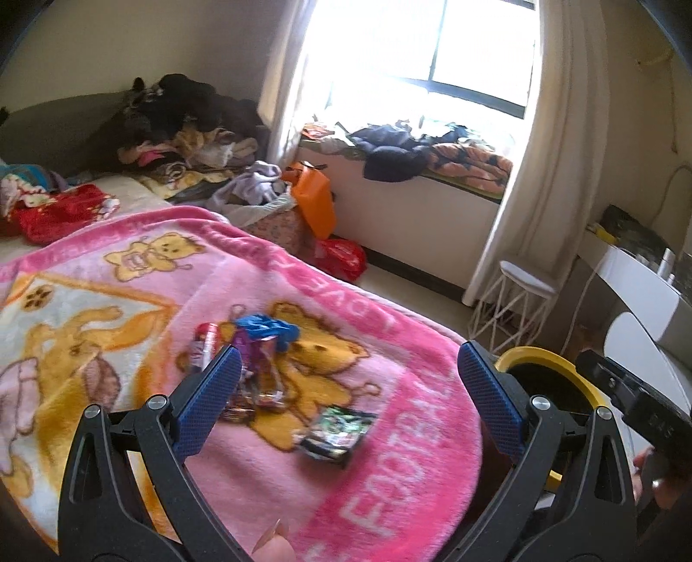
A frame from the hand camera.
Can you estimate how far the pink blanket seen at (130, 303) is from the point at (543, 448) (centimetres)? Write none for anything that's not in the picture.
44.7

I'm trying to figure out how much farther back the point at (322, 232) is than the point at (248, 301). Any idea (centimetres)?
124.3

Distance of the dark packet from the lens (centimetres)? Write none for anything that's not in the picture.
21.0

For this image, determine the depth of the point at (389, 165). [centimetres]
142.4

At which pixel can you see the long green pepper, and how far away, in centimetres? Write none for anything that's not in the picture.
none

